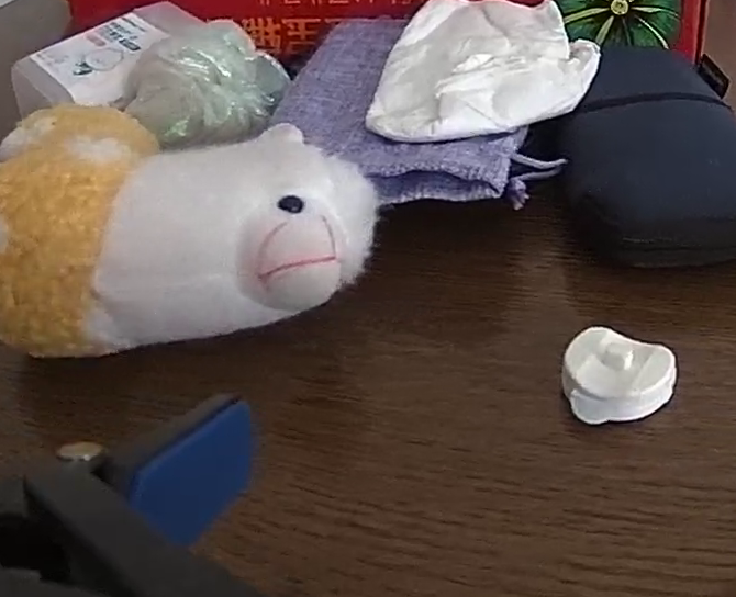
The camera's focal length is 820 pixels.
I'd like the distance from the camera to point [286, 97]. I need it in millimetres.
Somewhere near 302 millimetres.

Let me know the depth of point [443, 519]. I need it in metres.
Around 0.173 metres.

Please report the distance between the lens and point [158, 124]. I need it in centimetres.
Point [158, 124] sits about 28.7 centimetres away.

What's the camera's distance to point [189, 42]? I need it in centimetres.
29.1 centimetres from the camera.

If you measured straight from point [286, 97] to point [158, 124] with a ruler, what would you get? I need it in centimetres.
roughly 5.0 centimetres

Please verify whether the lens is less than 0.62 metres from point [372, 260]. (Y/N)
Y

